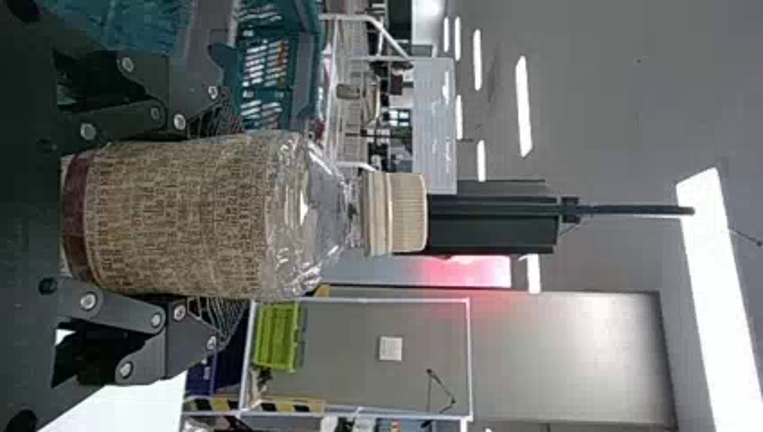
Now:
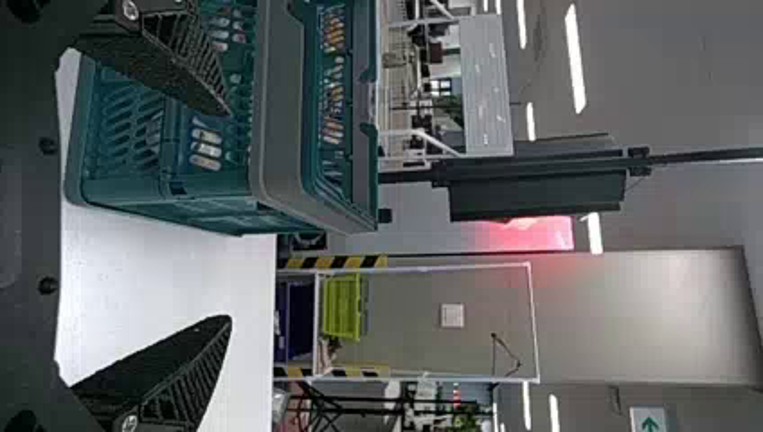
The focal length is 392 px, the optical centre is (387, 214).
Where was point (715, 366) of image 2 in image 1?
[631, 406]
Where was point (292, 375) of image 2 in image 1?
[217, 408]
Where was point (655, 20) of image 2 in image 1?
[592, 80]
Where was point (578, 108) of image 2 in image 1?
[524, 152]
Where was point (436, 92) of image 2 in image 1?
[394, 122]
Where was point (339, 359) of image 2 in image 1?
[269, 391]
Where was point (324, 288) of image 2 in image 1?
[260, 316]
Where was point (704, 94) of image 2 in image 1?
[630, 151]
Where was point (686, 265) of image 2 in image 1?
[611, 307]
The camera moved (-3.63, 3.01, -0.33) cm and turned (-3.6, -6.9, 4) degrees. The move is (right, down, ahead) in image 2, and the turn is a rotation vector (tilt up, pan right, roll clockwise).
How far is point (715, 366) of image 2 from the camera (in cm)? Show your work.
Match in image 1: (631, 406)
Lens distortion: small
Without the rotation = (631, 406) rotated by (3.6, 6.9, -4) degrees = (707, 372)
Shift in x = 707 - 715 = -8 px, too small to triangulate
Estimated depth ≈ 198.2 cm
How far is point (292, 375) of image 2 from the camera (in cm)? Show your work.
Match in image 1: (217, 408)
Lens distortion: small
Without the rotation = (217, 408) rotated by (3.6, 6.9, -4) degrees = (286, 380)
Shift in x = 286 - 292 = -6 px, too small to triangulate
Estimated depth ≈ 214.0 cm
